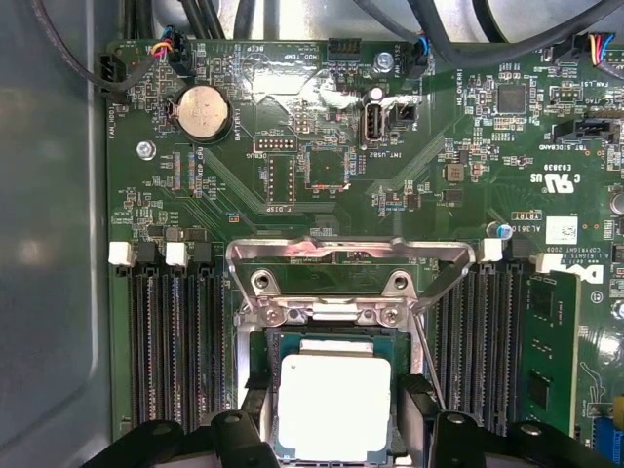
**Question:** Compute the depth of the green memory stick seen at (546, 351) in camera coordinates. (Unit: mm)
**Answer:** ~140 mm

**Question:** Need depth of the motherboard socket seen at (274, 353) from the camera. (Unit: mm)
**Answer:** ~154 mm

**Question:** What's the depth to the coin battery seen at (201, 110) in mm?
**Answer:** ~150 mm

**Question:** Estimate depth: the point at (186, 32). (Unit: mm)
**Answer:** ~169 mm

**Question:** What's the depth to the cpu seen at (334, 406) in mm?
**Answer:** ~146 mm

**Question:** How far into the scene is the point at (374, 127), counting from the camera in mm?
**Answer:** ~144 mm

